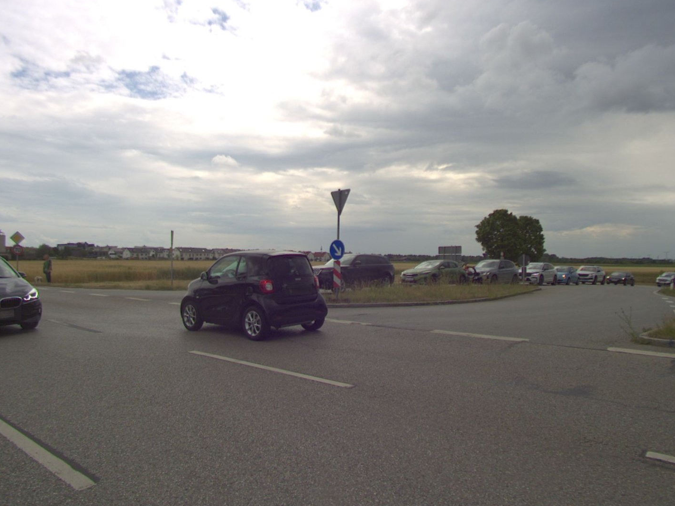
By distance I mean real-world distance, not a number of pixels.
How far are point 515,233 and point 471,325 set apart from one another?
53008 mm

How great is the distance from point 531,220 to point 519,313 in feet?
185

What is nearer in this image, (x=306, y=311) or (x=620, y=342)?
(x=306, y=311)

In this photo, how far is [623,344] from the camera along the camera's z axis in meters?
7.59

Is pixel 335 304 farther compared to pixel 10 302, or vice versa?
pixel 10 302

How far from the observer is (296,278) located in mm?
7395

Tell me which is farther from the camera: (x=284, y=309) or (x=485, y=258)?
(x=485, y=258)

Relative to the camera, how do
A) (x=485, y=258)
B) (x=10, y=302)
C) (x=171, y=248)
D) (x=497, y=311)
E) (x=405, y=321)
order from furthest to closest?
1. (x=485, y=258)
2. (x=171, y=248)
3. (x=497, y=311)
4. (x=405, y=321)
5. (x=10, y=302)

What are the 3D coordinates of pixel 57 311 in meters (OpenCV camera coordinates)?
(-7.80, 1.60, 12.77)

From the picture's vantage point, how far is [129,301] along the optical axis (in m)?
15.7

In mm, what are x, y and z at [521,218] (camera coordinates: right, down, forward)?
(24634, -4498, 65134)

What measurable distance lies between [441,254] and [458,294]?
23.1 meters

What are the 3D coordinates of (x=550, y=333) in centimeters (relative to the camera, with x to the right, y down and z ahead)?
(375, 138, 863)

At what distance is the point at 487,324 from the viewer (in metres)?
9.91

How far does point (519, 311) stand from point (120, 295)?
14706 millimetres

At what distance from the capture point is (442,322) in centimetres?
1023

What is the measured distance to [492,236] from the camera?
59.2m

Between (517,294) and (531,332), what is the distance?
12.5 meters

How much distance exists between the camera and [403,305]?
13.9m

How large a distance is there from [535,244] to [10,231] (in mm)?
57377

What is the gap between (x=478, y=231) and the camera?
59.4 meters

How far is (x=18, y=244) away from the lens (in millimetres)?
28502

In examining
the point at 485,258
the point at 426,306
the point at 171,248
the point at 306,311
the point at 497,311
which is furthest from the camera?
the point at 485,258
